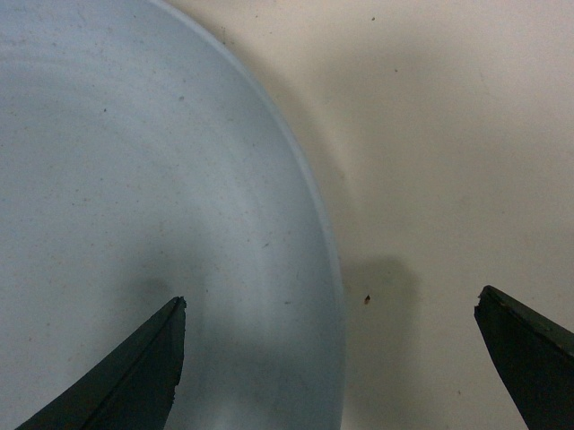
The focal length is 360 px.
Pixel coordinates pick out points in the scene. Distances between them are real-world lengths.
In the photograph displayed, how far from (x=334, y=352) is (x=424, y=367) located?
38mm

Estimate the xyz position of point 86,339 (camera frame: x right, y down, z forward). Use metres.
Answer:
(-0.062, 0.037, 0.109)

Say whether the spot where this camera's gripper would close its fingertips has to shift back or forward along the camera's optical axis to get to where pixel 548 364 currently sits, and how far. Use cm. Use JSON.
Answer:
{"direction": "back", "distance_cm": 2.5}

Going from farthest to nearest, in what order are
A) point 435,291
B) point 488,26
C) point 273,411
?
point 488,26 > point 435,291 > point 273,411

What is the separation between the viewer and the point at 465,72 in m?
0.136

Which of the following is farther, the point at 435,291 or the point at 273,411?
the point at 435,291

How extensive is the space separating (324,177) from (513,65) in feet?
0.288

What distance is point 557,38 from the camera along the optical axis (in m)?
0.140

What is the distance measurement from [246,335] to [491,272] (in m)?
0.084

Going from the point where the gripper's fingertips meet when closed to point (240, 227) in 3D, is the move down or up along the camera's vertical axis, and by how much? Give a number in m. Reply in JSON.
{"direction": "up", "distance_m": 0.020}

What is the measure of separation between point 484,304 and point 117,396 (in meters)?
0.091

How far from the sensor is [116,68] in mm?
121

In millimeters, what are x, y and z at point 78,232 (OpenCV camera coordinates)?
(-68, 4, 116)

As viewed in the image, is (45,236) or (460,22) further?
(460,22)

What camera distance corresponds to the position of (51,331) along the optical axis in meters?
0.109

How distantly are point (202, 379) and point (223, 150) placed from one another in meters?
0.071

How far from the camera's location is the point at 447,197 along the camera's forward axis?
4.94 inches

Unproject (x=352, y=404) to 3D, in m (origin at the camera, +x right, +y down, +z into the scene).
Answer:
(0.020, 0.058, 0.111)

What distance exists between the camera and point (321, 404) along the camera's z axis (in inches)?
3.70

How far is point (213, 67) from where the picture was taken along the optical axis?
111 millimetres

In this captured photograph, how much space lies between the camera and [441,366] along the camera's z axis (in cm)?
11.4

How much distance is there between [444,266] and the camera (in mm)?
120

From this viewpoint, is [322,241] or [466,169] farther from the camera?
[466,169]

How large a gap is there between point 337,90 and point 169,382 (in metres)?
0.110

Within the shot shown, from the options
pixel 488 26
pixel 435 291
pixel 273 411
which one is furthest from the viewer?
pixel 488 26

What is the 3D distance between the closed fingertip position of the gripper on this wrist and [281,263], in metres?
0.015

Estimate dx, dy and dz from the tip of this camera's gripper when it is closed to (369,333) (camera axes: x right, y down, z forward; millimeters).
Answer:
(19, 15, 15)
